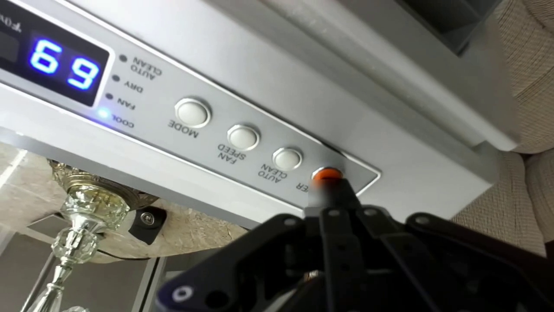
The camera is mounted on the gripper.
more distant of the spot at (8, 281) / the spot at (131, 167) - The spot at (8, 281)
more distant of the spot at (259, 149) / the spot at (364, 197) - The spot at (364, 197)
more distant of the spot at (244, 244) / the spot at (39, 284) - The spot at (39, 284)
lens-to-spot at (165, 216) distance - 81 cm
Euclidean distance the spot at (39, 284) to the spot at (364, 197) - 96 cm
